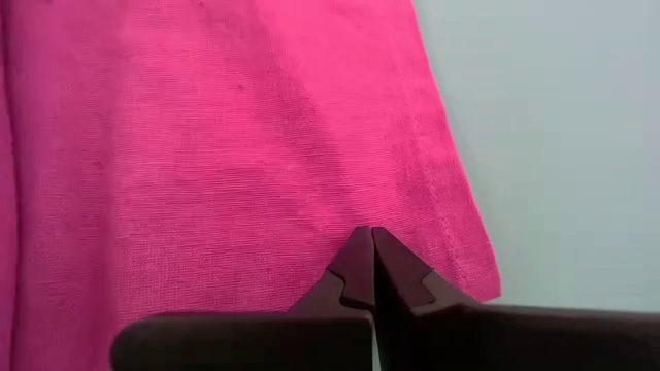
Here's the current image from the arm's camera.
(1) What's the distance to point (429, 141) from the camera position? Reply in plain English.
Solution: The estimated depth of point (429, 141) from the camera is 12.0cm.
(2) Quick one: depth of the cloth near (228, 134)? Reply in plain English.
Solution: Measured from the camera, the cloth near (228, 134) is 10.6cm away.
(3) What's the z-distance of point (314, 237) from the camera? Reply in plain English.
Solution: The image puts point (314, 237) at a depth of 10.5cm.
